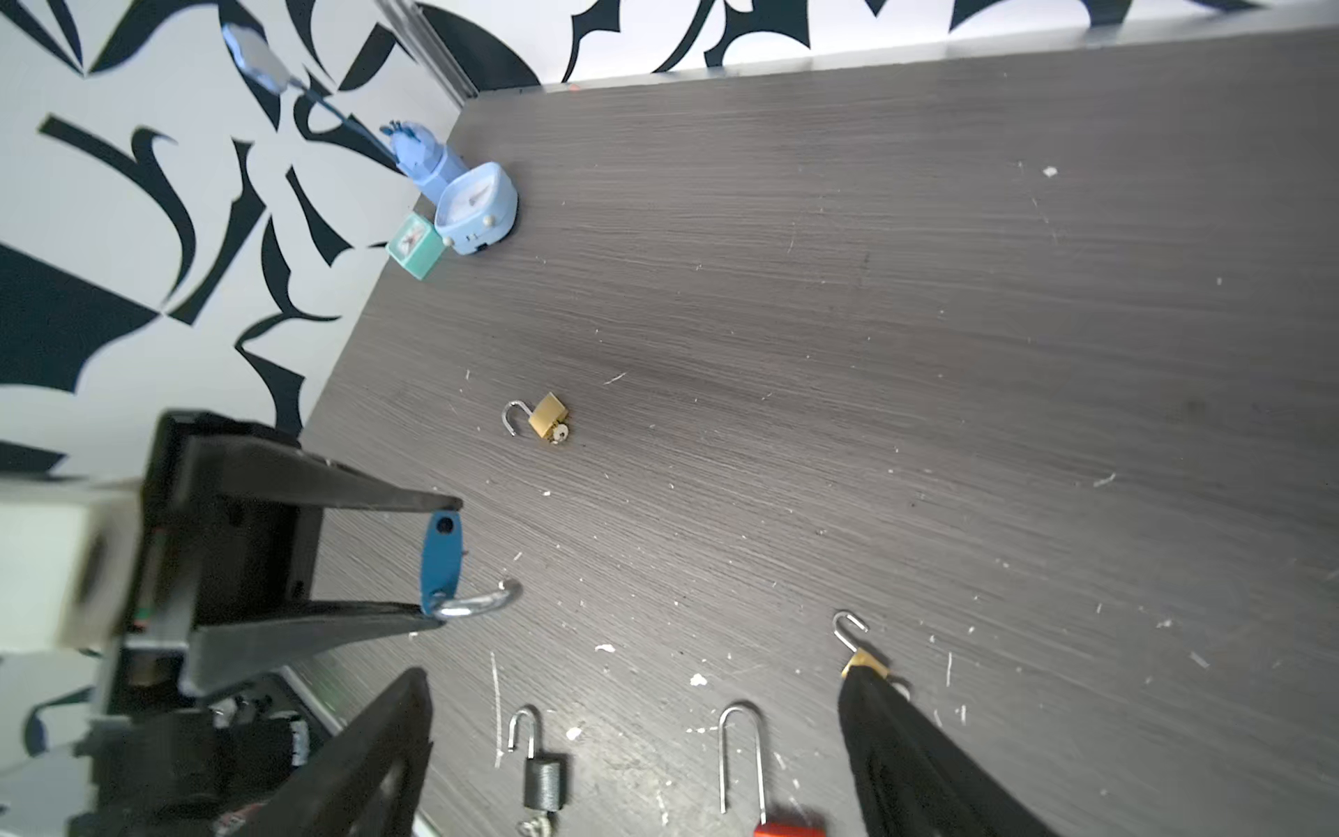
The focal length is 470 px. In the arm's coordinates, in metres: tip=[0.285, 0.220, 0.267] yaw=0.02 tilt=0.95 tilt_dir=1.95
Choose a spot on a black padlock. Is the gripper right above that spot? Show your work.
Black padlock: at (546, 768)
Where the gripper would land: (809, 650)
Offset right in the image ≈ -0.193 m
Offset up in the image ≈ -0.073 m
Image right, in the arm's axes = (cos(yaw), sin(yaw)) = (cos(0.02), sin(0.02)) = (1.000, 0.020)
Image up, in the arm's axes = (-sin(yaw), cos(yaw)) = (-0.020, 1.000)
Move = offset right × image right + offset up × image up = -0.193 × (1.000, 0.020) + (-0.073) × (-0.020, 1.000) = (-0.192, -0.077) m
Goal = tip + move = (0.285, 0.220) + (-0.192, -0.077) = (0.093, 0.143) m
Distance to move = √((-0.192)² + (-0.077)²) = 0.207 m
Lined up (within 0.02 m)? 0.207 ≥ 0.02, so no
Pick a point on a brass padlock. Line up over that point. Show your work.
Brass padlock: at (546, 416)
Where the gripper would land: (809, 650)
Offset right in the image ≈ -0.209 m
Offset up in the image ≈ 0.189 m
Image right, in the arm's axes = (cos(yaw), sin(yaw)) = (cos(0.02), sin(0.02)) = (1.000, 0.020)
Image up, in the arm's axes = (-sin(yaw), cos(yaw)) = (-0.020, 1.000)
Move = offset right × image right + offset up × image up = -0.209 × (1.000, 0.020) + 0.189 × (-0.020, 1.000) = (-0.213, 0.185) m
Goal = tip + move = (0.285, 0.220) + (-0.213, 0.185) = (0.072, 0.405) m
Distance to move = √((-0.213)² + 0.185²) = 0.282 m
Already lined up (within 0.02 m)? 0.282 ≥ 0.02, so no
